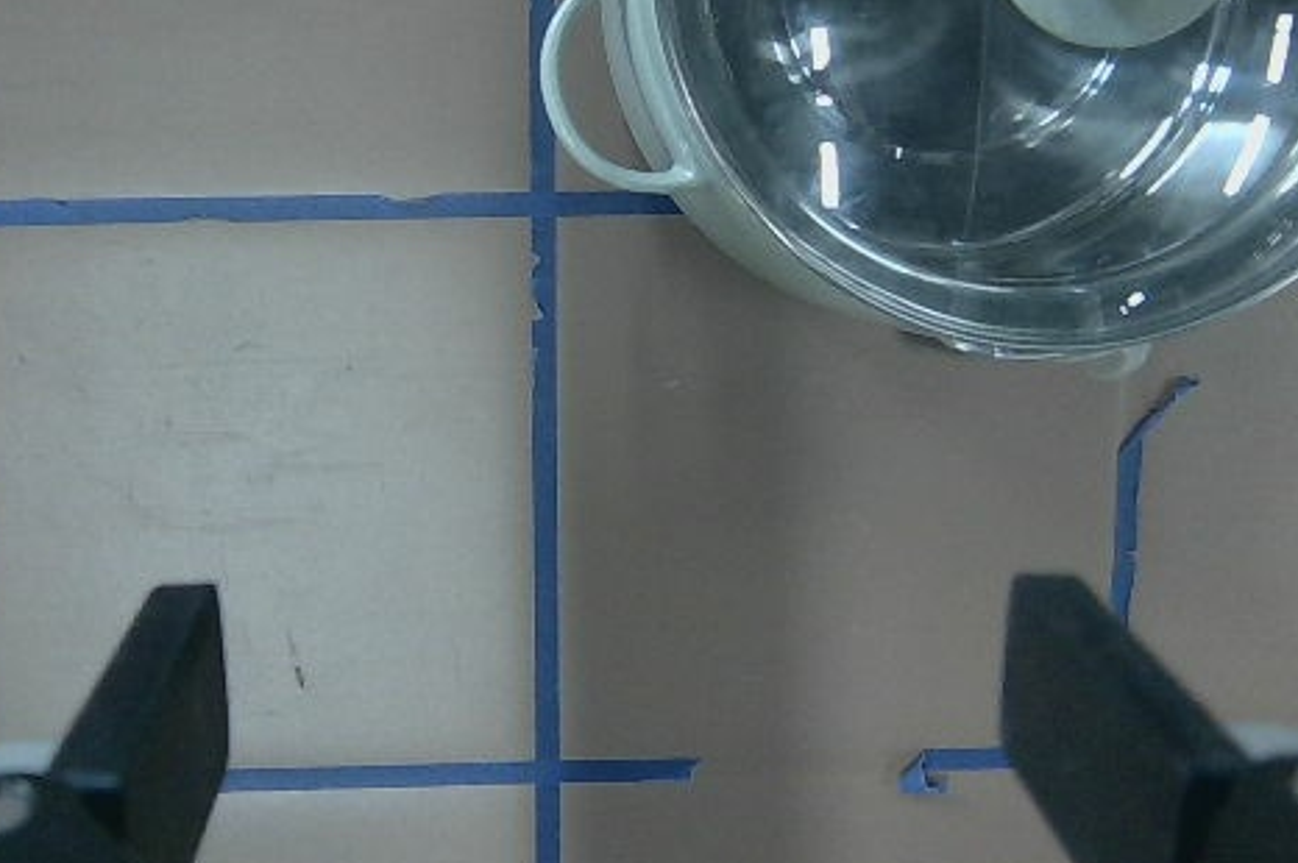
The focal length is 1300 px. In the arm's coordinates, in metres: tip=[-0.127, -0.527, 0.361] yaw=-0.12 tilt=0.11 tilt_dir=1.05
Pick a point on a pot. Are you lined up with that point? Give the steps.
Pot: at (1148, 107)
Where the gripper would land: (528, 304)
Gap right in the picture ≈ 0.212 m
Gap up in the picture ≈ 0.072 m
Picture right, in the arm's axes = (cos(yaw), sin(yaw)) = (cos(-0.12), sin(-0.12)) = (0.993, -0.120)
Picture up, in the arm's axes = (-sin(yaw), cos(yaw)) = (0.120, 0.993)
Move = gap right * picture right + gap up * picture up = 0.212 * (0.993, -0.120) + 0.072 * (0.120, 0.993) = (0.219, 0.046) m
New position = tip + move = (-0.127, -0.527) + (0.219, 0.046) = (0.092, -0.481) m
Distance to move = sqrt(0.219^2 + 0.046^2) = 0.224 m
Lined up (within 0.02 m)? 0.224 >= 0.02, so no
